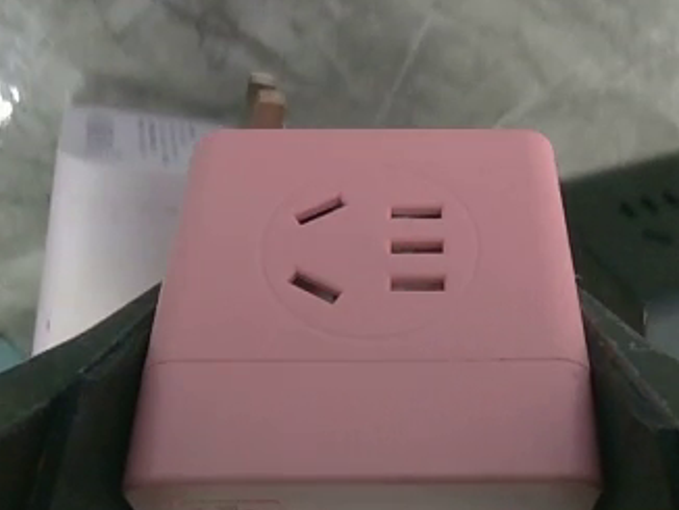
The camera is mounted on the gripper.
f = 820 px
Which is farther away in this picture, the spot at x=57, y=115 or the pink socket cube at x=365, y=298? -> The spot at x=57, y=115.
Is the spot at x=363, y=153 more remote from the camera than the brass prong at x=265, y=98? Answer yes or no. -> No.
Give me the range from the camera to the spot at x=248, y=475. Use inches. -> 3.8 in.
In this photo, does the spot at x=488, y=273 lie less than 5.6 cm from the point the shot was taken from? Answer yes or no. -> No.
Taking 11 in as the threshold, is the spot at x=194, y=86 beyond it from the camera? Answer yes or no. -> No.
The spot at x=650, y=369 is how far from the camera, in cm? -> 9.7 cm.
